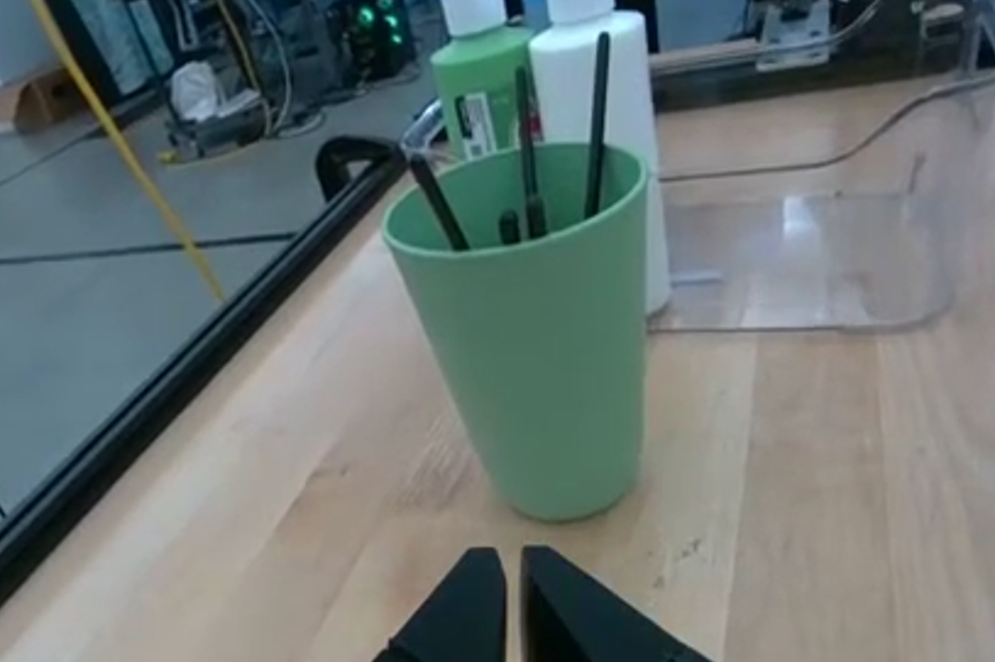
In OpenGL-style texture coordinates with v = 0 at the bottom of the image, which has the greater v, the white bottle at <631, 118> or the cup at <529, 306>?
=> the white bottle
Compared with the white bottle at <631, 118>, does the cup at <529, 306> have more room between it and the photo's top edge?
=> yes
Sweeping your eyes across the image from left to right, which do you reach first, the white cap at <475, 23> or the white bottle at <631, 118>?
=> the white cap
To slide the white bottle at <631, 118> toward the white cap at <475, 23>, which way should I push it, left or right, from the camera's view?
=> left
